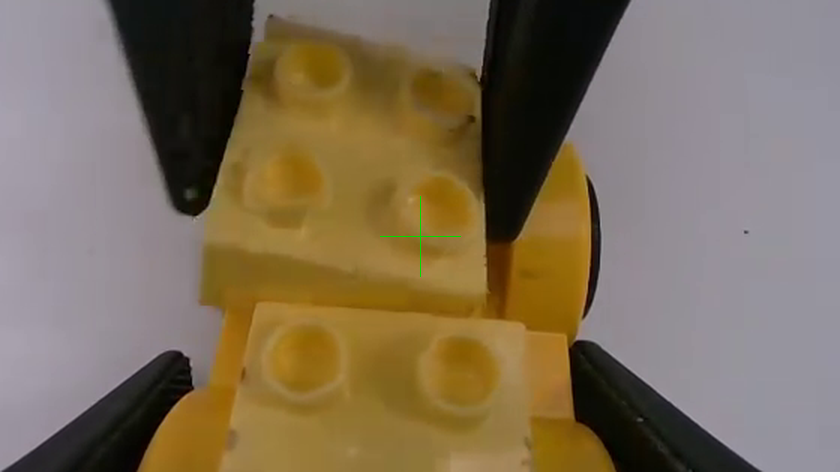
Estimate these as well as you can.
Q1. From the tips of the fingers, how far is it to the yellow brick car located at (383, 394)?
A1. 1.3 inches

